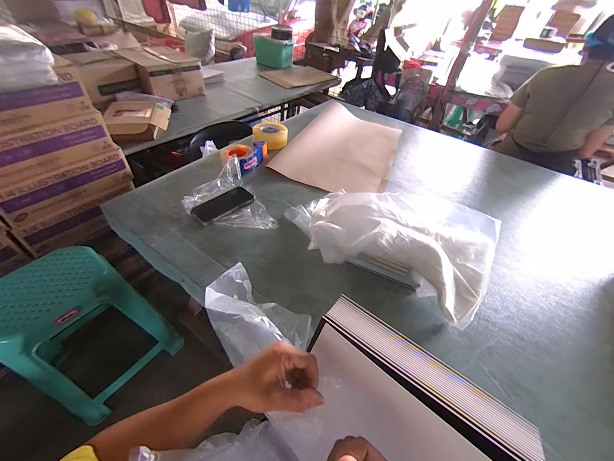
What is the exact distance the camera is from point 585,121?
117.3 centimetres

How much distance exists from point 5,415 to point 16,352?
82.0cm

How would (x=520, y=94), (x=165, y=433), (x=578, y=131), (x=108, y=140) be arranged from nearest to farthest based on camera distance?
(x=165, y=433)
(x=108, y=140)
(x=578, y=131)
(x=520, y=94)

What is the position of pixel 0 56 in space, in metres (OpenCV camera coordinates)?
(-1.013, -0.576, 0.857)

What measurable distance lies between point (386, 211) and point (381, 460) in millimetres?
440

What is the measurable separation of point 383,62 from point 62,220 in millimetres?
2329

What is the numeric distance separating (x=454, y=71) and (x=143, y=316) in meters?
2.302

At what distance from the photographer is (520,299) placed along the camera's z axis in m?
0.600

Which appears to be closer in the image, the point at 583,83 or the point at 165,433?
the point at 165,433

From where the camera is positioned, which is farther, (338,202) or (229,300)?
(338,202)

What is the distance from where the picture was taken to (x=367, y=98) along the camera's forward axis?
2193mm

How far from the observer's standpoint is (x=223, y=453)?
0.341m

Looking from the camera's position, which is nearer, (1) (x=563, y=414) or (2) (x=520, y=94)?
(1) (x=563, y=414)

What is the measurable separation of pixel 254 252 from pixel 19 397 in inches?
61.44

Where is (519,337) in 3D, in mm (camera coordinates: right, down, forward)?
(441, 221, 537)

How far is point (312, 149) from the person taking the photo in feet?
3.346

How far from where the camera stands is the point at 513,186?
3.376 feet

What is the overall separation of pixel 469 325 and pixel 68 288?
1208 mm

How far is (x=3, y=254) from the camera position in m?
1.007

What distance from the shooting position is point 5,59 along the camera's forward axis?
0.872 metres

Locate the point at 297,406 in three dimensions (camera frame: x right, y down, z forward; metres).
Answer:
(-0.010, 0.188, 0.277)

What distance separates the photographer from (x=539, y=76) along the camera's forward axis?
1252 mm

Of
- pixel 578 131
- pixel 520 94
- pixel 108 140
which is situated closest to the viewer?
pixel 108 140
